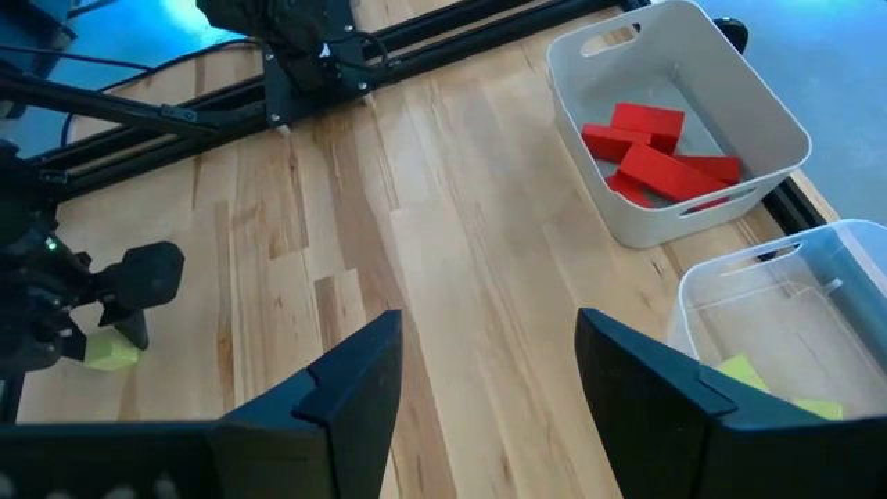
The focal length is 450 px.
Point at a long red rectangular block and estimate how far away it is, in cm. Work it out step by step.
Pixel: (652, 167)
Endpoints: (664, 196), (680, 163)
Apparent size = sqrt((680 - 664)**2 + (196 - 163)**2) = 37 px
Actual size ~ 3.2 cm
Distance from the camera = focal length * actual size / apparent size = 450 * 3.2 / 37 = 38.9 cm
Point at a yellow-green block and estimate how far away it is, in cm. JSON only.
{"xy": [112, 354], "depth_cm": 41.2}
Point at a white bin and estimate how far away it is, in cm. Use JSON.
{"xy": [679, 69], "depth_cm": 43.4}
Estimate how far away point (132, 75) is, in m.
0.633
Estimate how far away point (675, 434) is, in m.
0.066
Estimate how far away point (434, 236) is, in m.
0.434
